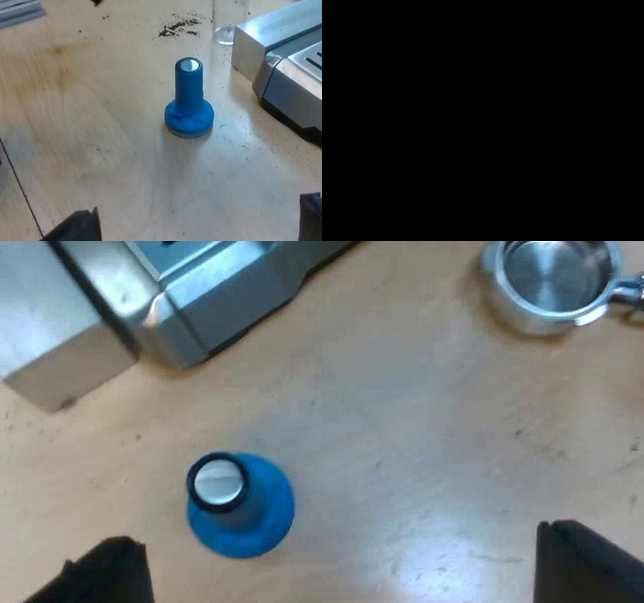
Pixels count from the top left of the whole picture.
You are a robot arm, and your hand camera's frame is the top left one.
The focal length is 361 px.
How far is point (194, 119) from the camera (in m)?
0.351
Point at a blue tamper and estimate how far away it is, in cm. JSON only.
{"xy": [188, 98], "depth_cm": 33.5}
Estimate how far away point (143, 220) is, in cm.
30.0
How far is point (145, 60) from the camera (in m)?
0.444
